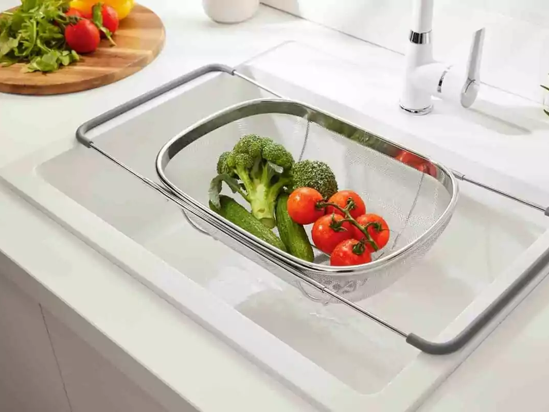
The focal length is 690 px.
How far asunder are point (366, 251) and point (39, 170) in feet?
1.49

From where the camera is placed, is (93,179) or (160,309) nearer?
(160,309)

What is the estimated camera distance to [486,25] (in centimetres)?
103

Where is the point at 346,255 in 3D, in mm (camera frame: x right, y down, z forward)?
(83, 57, 803)

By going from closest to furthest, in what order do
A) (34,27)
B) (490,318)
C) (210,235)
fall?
(490,318)
(210,235)
(34,27)

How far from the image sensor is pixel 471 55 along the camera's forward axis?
93 centimetres

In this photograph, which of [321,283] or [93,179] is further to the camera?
[93,179]

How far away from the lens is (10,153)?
976 millimetres

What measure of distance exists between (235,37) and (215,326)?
722 millimetres

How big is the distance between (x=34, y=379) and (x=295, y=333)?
39cm

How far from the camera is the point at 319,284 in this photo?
72 centimetres

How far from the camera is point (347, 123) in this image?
98cm

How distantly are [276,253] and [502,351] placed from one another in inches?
10.3

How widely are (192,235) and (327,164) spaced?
0.76 ft

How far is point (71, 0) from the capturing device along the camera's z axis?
124 centimetres

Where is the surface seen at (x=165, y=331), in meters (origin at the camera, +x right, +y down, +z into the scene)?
(-0.11, 0.13, 0.70)

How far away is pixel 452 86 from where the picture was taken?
963 millimetres

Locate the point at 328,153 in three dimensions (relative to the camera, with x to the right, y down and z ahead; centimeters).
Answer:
(8, -8, 105)

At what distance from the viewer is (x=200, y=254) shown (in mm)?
1020

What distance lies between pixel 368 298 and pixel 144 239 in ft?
1.16

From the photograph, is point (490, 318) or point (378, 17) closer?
point (490, 318)

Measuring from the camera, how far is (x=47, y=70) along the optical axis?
113cm

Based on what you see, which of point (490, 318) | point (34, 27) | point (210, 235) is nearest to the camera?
point (490, 318)
